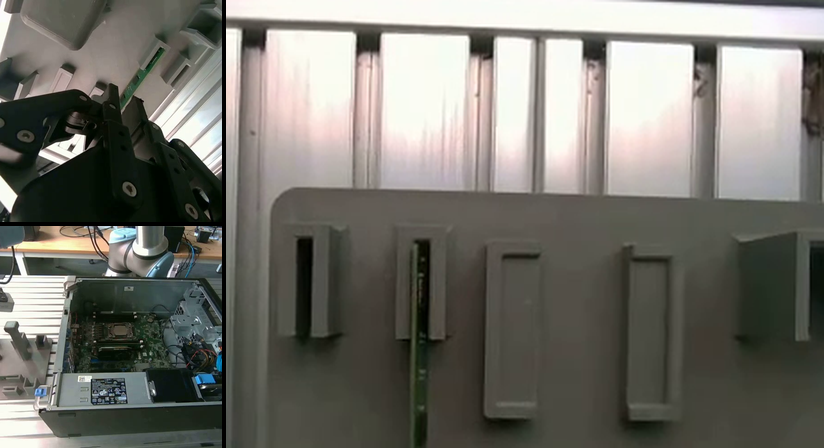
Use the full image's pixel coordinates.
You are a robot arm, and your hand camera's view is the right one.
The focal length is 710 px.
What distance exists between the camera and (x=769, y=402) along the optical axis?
0.808 feet

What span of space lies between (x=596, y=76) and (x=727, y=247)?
0.076 m

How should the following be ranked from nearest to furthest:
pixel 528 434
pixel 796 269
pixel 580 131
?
pixel 796 269 → pixel 528 434 → pixel 580 131

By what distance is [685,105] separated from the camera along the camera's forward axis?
0.857ft

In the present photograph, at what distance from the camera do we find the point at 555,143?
255mm

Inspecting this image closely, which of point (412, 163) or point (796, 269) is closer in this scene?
point (796, 269)

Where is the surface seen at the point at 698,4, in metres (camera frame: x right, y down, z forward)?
(0.060, -0.077, 0.266)

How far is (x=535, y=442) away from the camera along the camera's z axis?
0.770 feet

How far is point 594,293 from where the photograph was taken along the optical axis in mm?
242

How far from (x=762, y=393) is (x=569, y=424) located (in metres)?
0.068

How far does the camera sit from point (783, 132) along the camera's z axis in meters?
0.265

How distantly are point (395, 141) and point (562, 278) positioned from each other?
0.246ft

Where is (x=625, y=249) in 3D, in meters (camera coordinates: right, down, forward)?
(0.033, 0.009, 0.242)

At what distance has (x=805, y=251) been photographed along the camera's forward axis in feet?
0.700

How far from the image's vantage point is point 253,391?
0.233 m

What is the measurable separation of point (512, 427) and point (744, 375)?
0.082 metres

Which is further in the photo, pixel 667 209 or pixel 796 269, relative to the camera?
pixel 667 209

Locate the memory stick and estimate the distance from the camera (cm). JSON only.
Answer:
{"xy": [417, 442], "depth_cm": 22.0}
